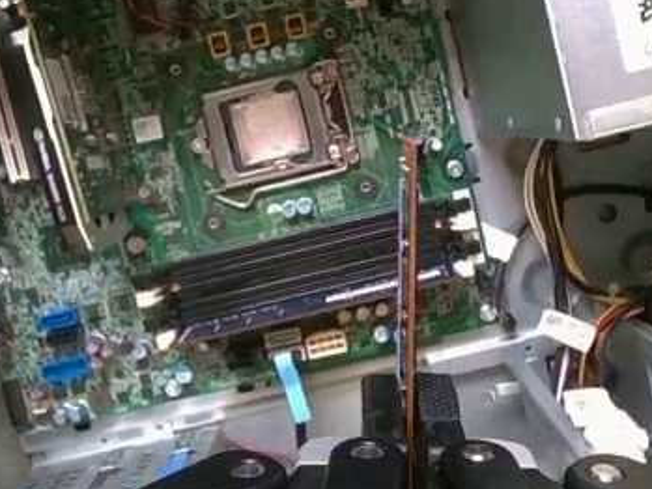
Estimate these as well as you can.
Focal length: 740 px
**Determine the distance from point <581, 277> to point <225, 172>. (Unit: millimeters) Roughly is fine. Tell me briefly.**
Roughly 179mm in a straight line.

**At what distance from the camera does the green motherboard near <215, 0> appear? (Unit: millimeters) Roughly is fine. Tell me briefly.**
Around 341mm.

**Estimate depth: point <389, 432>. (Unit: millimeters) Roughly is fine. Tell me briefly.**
Point <389, 432> sits about 138mm away.

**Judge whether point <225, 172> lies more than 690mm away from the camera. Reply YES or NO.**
NO.

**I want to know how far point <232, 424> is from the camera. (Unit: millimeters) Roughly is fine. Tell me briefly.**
It's 392mm away.

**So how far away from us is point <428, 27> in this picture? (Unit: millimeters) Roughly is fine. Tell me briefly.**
342mm, roughly.

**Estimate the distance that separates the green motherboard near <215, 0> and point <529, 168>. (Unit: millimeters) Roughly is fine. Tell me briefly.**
About 168mm, straight-line.

